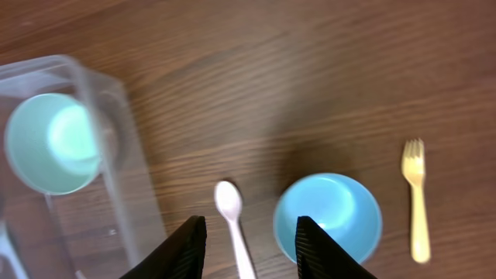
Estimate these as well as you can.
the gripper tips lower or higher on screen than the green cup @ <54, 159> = Lower
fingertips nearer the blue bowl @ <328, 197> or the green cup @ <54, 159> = The blue bowl
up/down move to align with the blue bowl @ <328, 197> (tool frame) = Down: 0.134 m
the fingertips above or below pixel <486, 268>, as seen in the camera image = Above
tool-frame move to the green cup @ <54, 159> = Left: 0.256 m, then down: 0.092 m, then forward: 0.217 m
